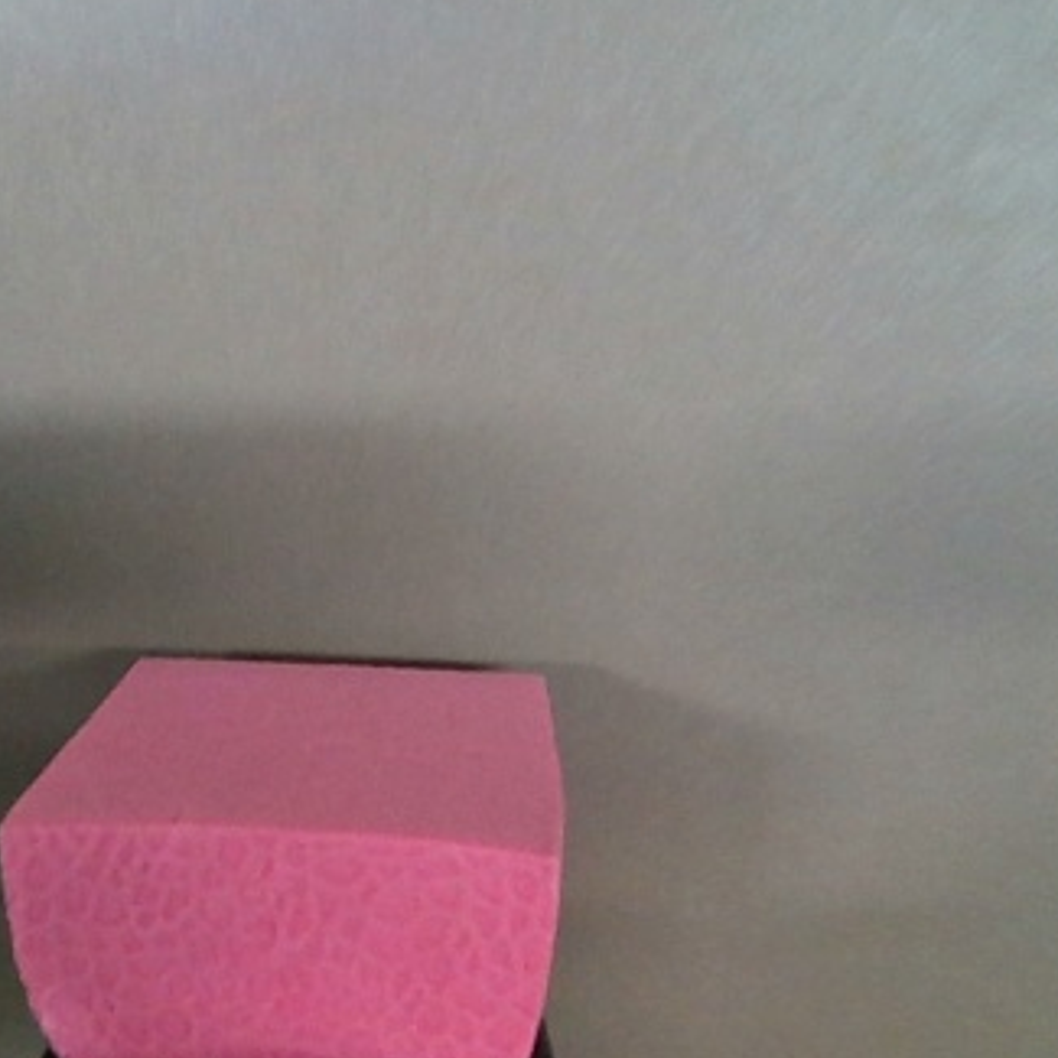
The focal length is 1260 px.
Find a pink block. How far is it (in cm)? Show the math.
Location: (281, 870)
Edge pixels: (3, 866), (557, 879)
Apparent size = √((557 - 3)² + (879 - 866)²) = 554 px
Real size ≈ 5.6 cm
Distance = focal length · real size / apparent size = 1260 · 5.6 / 554 = 12.7 cm
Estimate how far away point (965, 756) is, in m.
0.190
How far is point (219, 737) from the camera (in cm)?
14.8
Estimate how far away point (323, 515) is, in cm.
19.4
